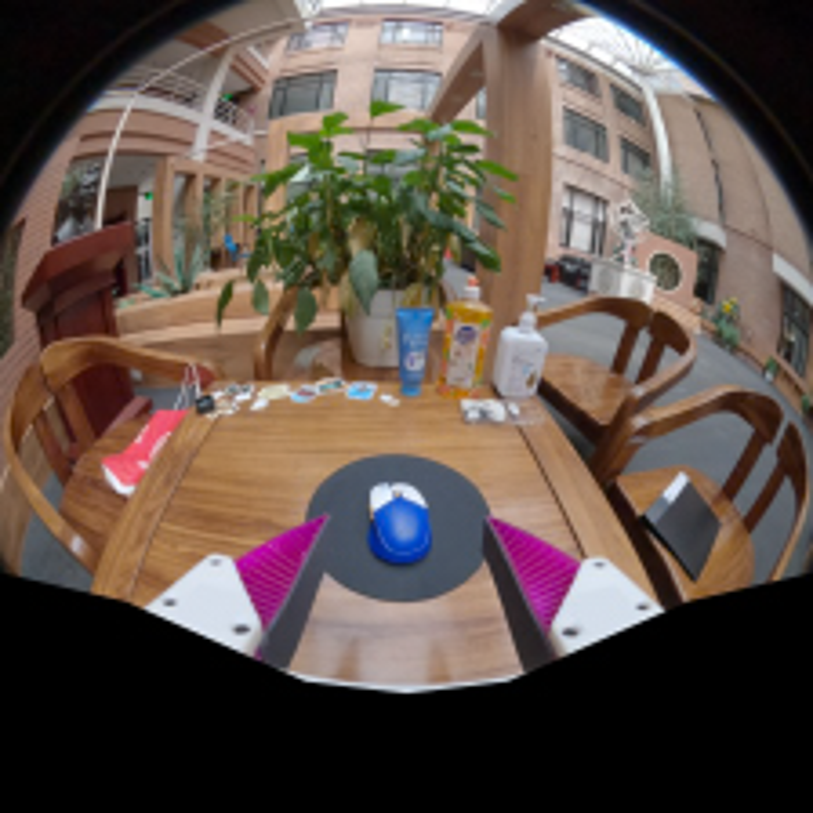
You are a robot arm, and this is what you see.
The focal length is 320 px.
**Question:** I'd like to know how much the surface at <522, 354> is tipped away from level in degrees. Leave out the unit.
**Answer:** 86

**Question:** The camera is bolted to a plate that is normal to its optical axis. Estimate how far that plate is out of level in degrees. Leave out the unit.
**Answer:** 57

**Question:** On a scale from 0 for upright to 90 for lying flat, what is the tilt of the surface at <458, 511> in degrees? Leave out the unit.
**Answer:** 90

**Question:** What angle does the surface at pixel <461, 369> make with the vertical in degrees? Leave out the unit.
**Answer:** 5

